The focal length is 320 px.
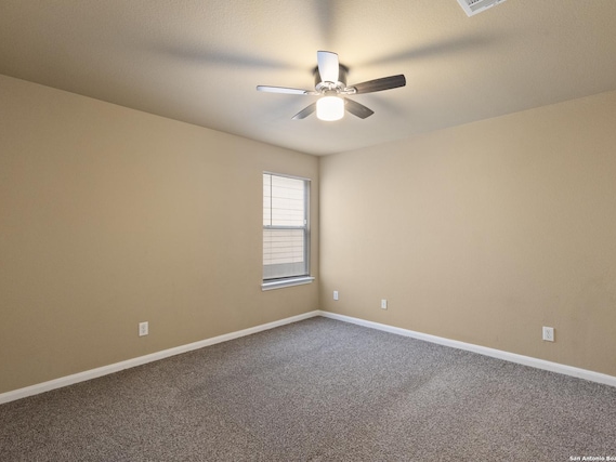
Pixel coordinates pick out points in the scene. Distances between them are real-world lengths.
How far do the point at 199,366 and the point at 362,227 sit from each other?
2.56 metres

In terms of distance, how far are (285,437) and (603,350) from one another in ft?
8.85

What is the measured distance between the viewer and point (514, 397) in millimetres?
2415

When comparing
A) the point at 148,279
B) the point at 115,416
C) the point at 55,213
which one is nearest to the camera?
the point at 115,416

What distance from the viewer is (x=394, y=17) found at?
69.3 inches

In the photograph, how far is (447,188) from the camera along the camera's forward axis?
3581mm

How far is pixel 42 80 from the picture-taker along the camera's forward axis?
2.54 metres

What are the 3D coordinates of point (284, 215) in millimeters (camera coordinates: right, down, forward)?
(-329, -213, 4545)

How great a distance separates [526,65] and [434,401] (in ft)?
8.22

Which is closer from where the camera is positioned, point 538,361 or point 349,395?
point 349,395

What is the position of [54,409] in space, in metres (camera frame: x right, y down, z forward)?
(-1.80, 1.27, 2.34)

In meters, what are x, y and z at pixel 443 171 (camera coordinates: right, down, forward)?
(1.53, -0.67, 3.61)

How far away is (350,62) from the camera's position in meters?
2.22

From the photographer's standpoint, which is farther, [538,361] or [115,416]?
[538,361]

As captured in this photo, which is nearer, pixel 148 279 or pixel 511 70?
pixel 511 70

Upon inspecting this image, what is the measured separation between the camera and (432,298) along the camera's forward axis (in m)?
3.70

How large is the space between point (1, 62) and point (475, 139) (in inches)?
159

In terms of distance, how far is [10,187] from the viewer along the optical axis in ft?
8.19

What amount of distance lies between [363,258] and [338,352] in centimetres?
140

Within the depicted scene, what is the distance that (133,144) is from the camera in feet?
10.2

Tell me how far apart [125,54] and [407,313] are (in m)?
3.69

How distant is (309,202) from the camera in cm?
483

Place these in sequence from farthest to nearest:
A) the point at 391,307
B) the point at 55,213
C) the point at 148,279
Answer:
the point at 391,307
the point at 148,279
the point at 55,213
